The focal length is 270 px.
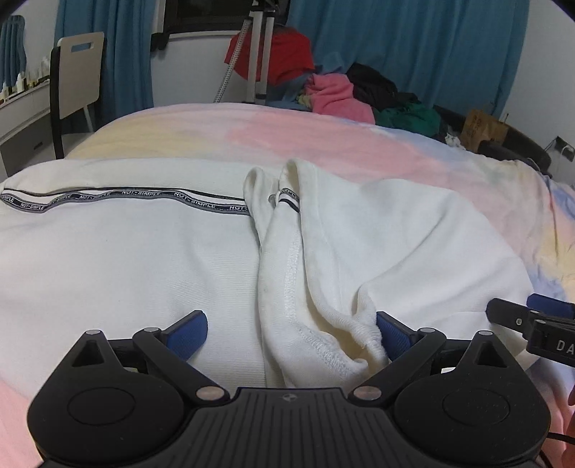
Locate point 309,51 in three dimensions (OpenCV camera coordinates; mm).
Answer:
(90, -924, 1009)

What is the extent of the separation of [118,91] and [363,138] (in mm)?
1629

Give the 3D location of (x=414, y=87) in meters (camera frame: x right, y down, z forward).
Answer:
(0.785, -1.030, 1.354)

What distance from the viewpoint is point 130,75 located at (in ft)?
3.905

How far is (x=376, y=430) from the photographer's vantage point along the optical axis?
4.8 centimetres

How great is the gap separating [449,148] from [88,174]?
73.9 centimetres

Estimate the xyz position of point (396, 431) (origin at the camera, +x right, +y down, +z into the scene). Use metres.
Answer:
(0.023, 0.040, 0.047)

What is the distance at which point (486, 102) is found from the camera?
1343 millimetres

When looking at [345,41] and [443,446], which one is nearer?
[443,446]

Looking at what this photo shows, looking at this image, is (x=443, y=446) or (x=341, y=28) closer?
(x=443, y=446)

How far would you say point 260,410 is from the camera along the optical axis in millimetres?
56

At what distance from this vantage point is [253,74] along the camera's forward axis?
3.077 ft

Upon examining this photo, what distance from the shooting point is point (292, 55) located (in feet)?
3.354

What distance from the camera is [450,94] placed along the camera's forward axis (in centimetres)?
134.6

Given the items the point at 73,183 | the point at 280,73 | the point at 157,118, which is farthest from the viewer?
the point at 280,73

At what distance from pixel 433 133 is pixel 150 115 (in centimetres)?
113.0

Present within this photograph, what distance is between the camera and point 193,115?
1.478 ft

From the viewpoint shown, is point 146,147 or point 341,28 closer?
point 146,147

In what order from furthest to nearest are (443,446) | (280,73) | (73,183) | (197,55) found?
(197,55)
(280,73)
(73,183)
(443,446)

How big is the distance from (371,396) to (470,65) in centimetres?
206.6

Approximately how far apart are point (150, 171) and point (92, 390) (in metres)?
0.267

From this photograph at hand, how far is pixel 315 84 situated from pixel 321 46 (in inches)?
12.52

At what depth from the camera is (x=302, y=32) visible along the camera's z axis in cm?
114.1
